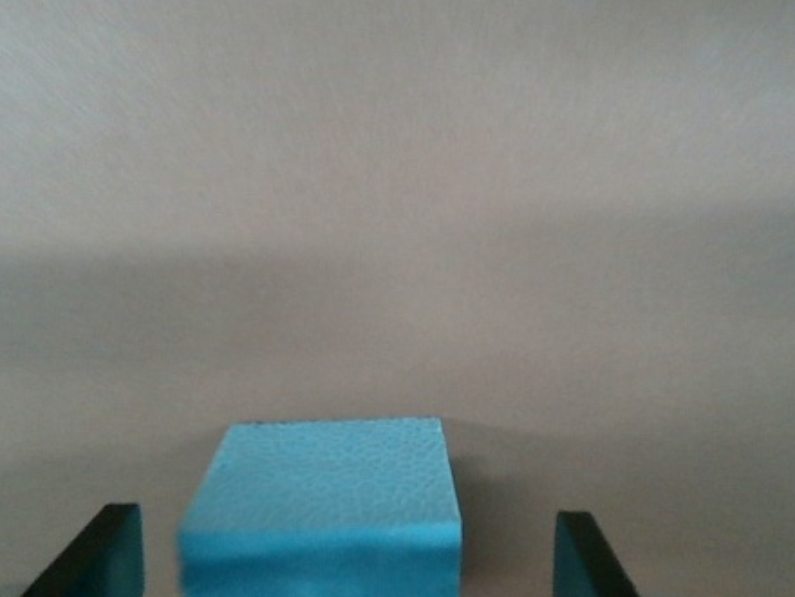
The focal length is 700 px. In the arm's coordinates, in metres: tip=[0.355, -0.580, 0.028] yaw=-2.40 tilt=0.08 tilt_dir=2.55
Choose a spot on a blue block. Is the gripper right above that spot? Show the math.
Blue block: pixel (322, 525)
Spot straight below the gripper: (350, 546)
Gap right in the image ≈ -0.004 m
Gap up in the image ≈ 0.018 m
Image right, in the arm's axes = (cos(yaw), sin(yaw)) = (cos(-2.40), sin(-2.40)) = (-0.737, -0.675)
Image up, in the arm's axes = (-sin(yaw), cos(yaw)) = (0.675, -0.737)
Move = gap right · image right + gap up · image up = -0.004 · (-0.737, -0.675) + 0.018 · (0.675, -0.737) = (0.015, -0.011) m
Goal = tip + move = (0.355, -0.580) + (0.015, -0.011) = (0.370, -0.591) m
Distance to move = √(0.015² + (-0.011)²) = 0.019 m
Lined up (within 0.02 m)? 0.019 < 0.02, so yes
